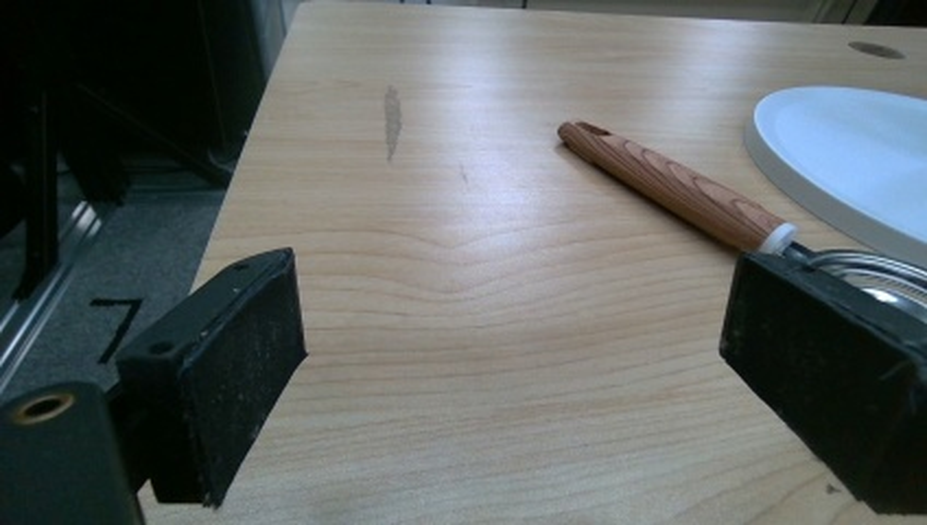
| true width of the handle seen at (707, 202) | 20 millimeters |
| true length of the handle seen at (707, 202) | 122 millimeters |
